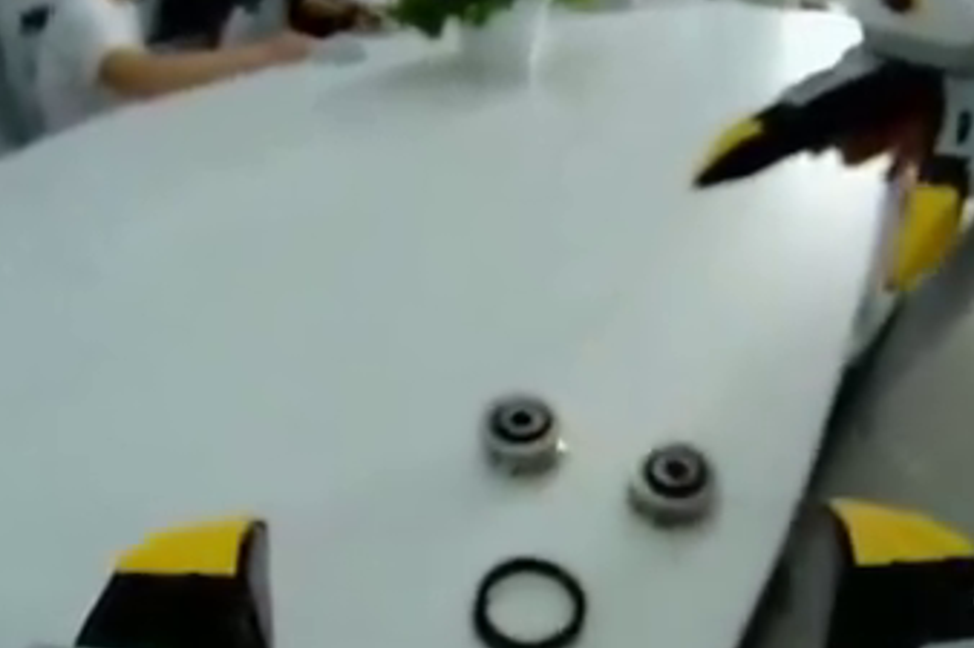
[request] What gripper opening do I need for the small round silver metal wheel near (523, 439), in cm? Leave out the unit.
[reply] 4
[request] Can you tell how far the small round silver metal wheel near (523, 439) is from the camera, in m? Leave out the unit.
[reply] 0.29
